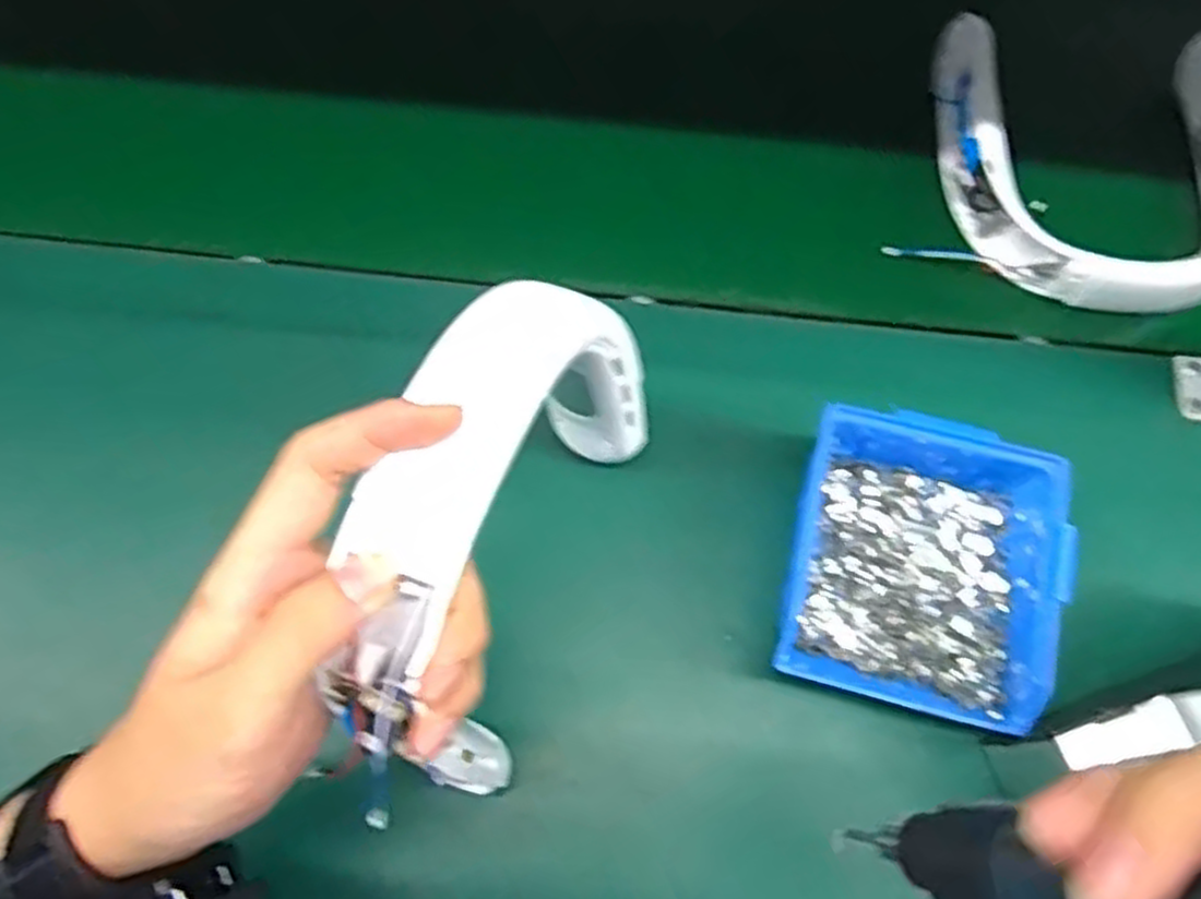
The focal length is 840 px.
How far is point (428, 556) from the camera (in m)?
0.321
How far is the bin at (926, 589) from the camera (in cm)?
42.6
